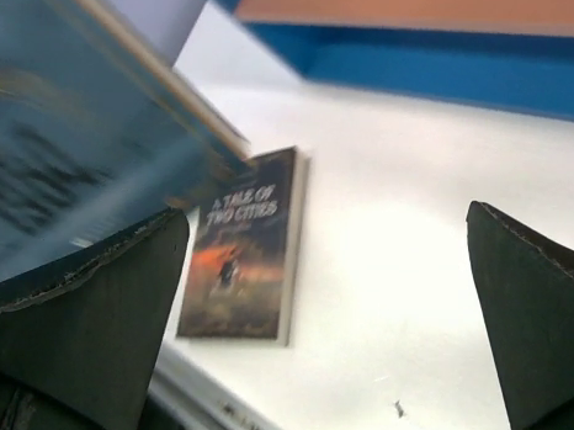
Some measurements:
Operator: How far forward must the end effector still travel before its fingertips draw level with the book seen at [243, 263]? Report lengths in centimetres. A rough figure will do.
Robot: 17 centimetres
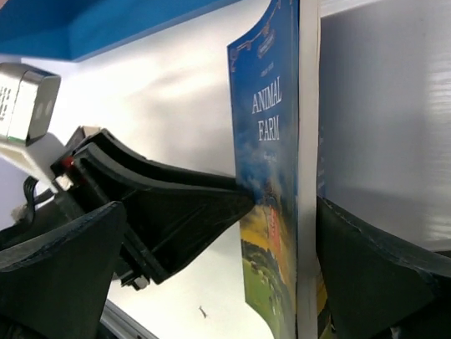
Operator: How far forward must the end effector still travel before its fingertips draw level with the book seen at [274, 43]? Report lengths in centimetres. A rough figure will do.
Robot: 6 centimetres
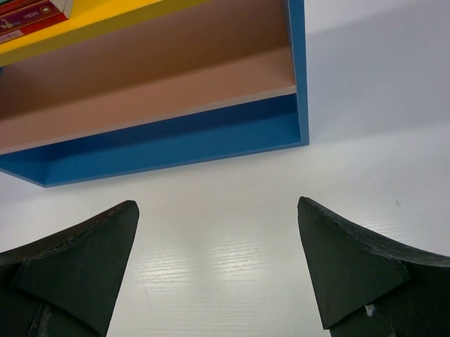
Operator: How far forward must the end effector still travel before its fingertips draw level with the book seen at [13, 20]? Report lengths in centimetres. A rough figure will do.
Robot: 16 centimetres
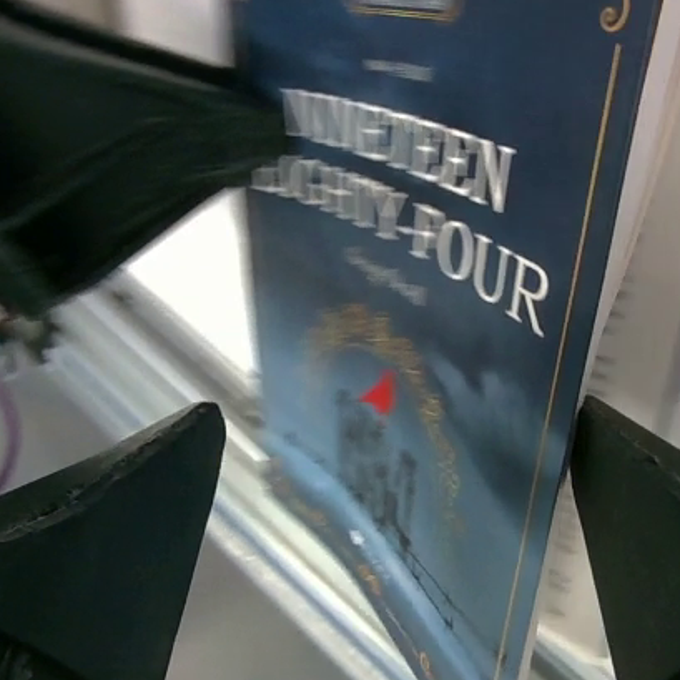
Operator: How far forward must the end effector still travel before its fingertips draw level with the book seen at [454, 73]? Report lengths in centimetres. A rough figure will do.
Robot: 5 centimetres
